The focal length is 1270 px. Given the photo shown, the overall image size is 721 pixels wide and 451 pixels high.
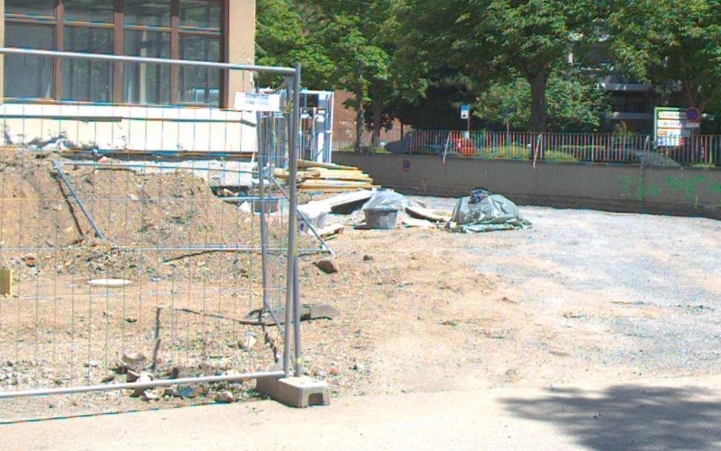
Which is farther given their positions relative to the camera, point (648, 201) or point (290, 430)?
point (648, 201)

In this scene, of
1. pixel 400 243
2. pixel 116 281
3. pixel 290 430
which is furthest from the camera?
pixel 400 243

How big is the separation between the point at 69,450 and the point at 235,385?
1.85 metres

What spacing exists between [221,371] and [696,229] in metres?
17.7

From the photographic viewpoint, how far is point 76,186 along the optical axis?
16.8 meters

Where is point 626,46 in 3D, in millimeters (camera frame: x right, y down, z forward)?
(7700, -4948, 36168)

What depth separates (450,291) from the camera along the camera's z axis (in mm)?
13688

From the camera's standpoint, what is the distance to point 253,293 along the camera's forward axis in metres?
13.2

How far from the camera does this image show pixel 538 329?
11.4 m

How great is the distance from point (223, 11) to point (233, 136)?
9.08ft

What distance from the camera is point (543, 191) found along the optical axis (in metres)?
34.7

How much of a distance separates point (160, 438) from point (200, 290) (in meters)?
6.43

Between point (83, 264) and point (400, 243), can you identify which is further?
point (400, 243)

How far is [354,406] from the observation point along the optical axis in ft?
25.7

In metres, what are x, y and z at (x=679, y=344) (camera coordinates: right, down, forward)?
(2.77, 0.99, 10.94)

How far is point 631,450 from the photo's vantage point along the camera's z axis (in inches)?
266

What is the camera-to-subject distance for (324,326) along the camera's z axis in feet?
36.1

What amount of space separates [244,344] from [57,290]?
12.7ft

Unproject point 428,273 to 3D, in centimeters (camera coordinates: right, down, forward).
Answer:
(84, 56, 1571)

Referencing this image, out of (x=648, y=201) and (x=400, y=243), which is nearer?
(x=400, y=243)

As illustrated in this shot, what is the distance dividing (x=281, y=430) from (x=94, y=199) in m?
10.1

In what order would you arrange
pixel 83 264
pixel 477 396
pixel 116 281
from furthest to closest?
pixel 83 264 → pixel 116 281 → pixel 477 396

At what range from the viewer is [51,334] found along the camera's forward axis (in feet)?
34.5
